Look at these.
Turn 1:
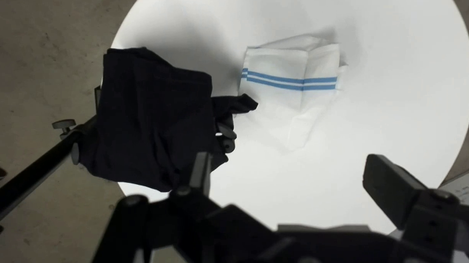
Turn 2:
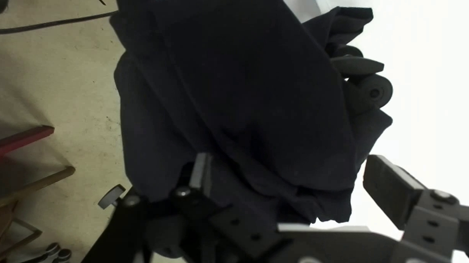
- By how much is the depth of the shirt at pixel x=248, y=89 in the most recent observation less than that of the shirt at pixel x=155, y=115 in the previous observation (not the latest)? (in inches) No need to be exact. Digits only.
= 8
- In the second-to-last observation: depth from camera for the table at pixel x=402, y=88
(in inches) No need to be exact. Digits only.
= 25
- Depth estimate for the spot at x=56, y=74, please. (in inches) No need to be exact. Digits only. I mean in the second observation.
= 50
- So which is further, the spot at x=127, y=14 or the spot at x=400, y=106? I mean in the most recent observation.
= spot at x=400, y=106
